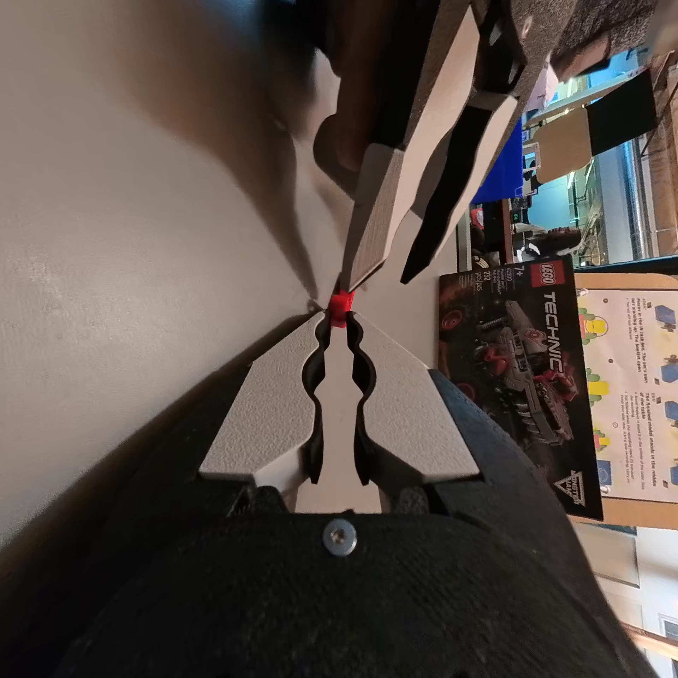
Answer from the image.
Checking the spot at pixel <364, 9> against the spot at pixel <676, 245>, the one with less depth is the spot at pixel <364, 9>.
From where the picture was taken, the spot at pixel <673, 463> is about 37.2 cm away.
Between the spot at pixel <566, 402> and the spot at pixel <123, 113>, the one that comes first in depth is the spot at pixel <123, 113>.
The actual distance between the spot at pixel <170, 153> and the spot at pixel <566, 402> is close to 35.6 cm.
